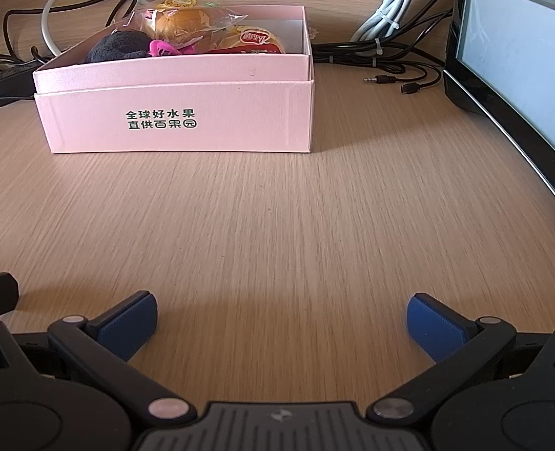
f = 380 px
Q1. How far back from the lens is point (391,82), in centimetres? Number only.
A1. 36.4

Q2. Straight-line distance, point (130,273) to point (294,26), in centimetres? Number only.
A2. 29.4

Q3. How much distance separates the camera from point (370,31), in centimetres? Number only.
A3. 37.3

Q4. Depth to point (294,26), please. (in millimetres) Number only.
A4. 346

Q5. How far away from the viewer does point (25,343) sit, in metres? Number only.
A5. 0.076

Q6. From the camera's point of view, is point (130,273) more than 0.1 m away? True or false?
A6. true

